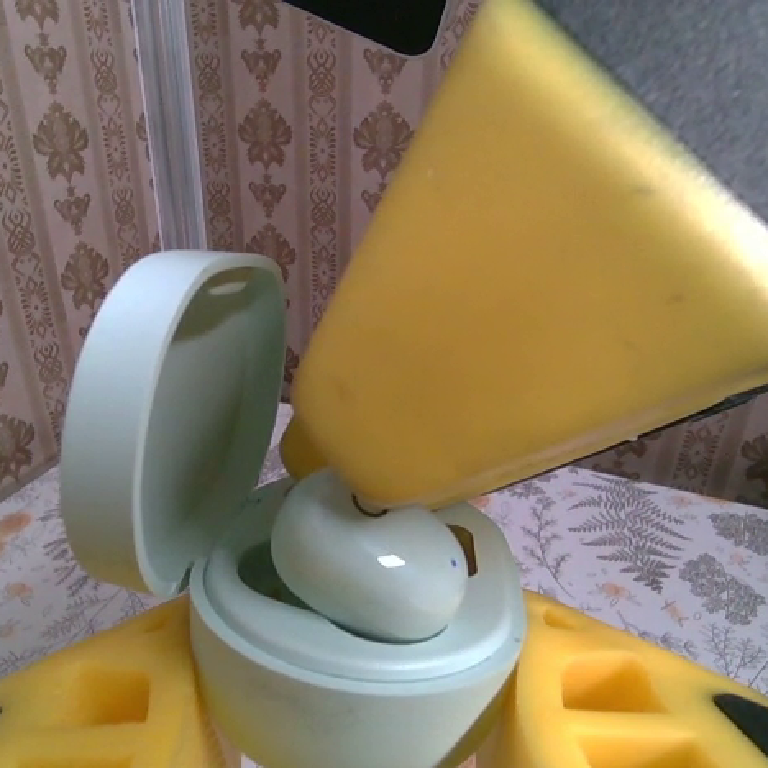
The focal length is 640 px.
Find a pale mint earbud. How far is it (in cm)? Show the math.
Position in the image: (366, 566)
Edge pixels: (275, 524), (461, 601)
Span in the image = sqrt((461 - 275)^2 + (601 - 524)^2) = 201 px
True span: about 2.1 cm
Distance from the camera = focal length * true span / span in the image = 640 * 2.1 / 201 = 6.7 cm
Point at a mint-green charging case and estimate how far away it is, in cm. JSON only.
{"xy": [345, 665], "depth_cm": 5.8}
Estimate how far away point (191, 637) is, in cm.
7.1
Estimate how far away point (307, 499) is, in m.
0.067
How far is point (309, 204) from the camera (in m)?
0.718
